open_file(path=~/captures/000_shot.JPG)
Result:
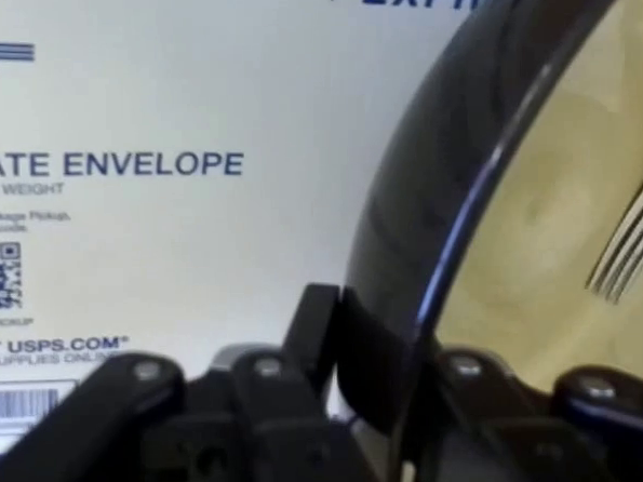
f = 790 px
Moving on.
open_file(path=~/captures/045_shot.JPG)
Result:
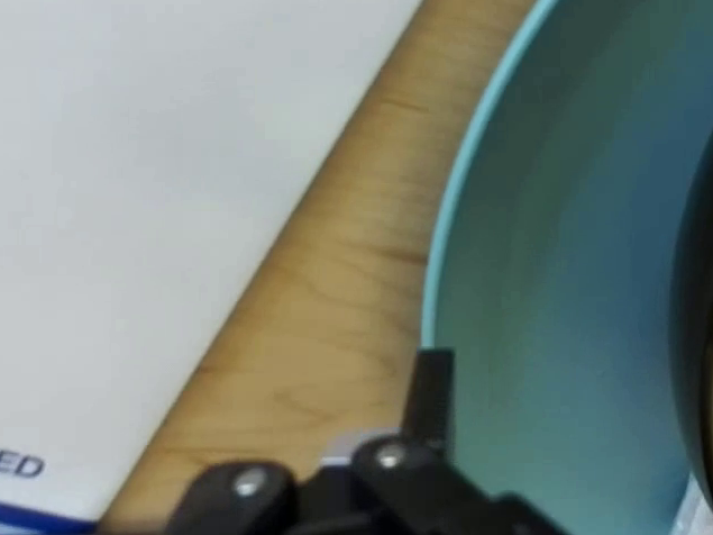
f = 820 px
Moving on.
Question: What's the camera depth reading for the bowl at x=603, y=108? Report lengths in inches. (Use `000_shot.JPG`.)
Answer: 8.6

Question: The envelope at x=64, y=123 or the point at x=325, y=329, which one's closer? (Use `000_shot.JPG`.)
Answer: point at x=325, y=329

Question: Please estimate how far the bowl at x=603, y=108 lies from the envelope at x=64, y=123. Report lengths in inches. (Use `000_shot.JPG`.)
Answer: 5.7

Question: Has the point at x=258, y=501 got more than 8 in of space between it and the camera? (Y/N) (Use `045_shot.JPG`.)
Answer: N.

